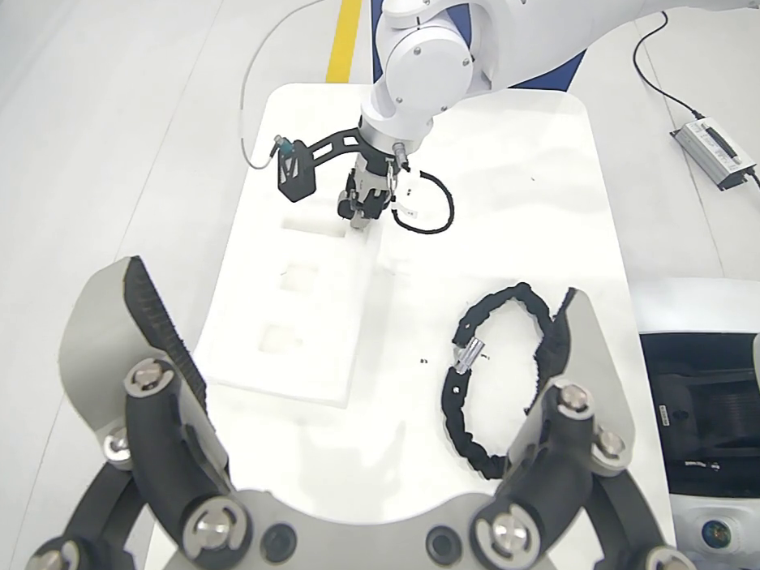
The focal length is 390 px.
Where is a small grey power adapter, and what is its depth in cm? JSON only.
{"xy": [701, 138], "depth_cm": 136.8}
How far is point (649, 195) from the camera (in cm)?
135.4
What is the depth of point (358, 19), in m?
1.844
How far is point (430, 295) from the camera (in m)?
0.557
